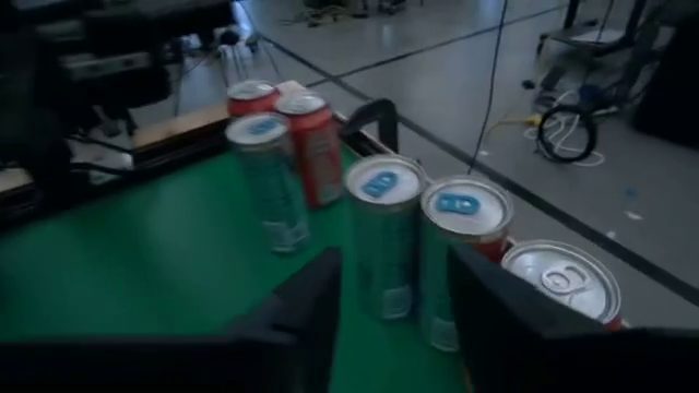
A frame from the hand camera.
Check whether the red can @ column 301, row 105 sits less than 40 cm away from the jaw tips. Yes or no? Yes.
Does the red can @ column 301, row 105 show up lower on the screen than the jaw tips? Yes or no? No.
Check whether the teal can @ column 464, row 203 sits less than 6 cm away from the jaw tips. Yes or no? No.
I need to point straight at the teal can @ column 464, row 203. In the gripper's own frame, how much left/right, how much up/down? 5.5 cm to the right / 2.1 cm down.
